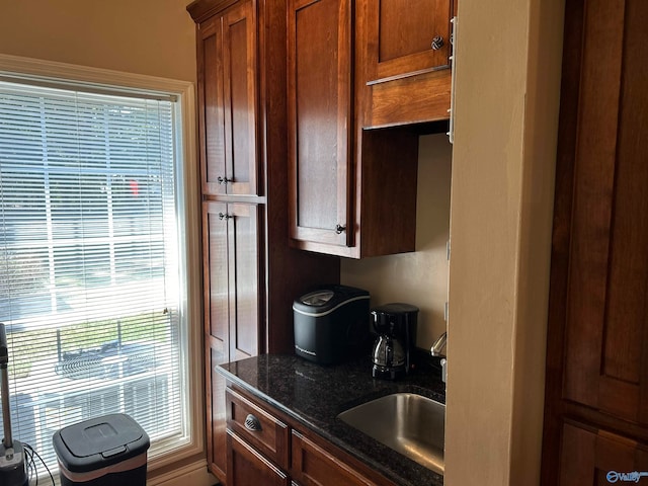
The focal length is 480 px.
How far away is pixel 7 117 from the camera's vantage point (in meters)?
2.06

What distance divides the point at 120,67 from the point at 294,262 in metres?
1.23

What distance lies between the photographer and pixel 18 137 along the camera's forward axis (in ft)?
6.86

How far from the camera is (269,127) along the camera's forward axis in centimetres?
202

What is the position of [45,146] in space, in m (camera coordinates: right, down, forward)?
(-1.24, -0.43, 2.15)

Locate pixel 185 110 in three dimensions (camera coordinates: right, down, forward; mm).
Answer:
(-707, -675, 2467)

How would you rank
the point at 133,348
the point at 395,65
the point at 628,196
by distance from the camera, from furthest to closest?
the point at 133,348, the point at 395,65, the point at 628,196

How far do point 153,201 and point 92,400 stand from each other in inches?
40.2

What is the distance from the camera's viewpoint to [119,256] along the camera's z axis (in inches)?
94.3

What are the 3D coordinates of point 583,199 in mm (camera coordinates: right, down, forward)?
(440, -73, 817)

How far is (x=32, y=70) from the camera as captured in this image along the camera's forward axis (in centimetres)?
204

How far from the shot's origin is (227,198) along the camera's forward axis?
2.31 meters

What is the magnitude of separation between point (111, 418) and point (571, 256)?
2073 mm

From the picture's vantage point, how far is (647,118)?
2.43ft

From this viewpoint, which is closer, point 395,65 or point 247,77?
point 395,65

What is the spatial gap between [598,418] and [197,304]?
6.97 feet

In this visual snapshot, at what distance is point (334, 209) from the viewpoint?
6.02 ft

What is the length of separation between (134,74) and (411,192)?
4.71 ft

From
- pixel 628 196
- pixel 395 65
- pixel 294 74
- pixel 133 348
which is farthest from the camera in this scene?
pixel 133 348

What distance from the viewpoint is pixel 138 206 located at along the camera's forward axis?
242 centimetres

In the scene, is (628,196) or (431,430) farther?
(431,430)

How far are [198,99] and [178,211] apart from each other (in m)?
0.58

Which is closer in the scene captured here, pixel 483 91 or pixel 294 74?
pixel 483 91
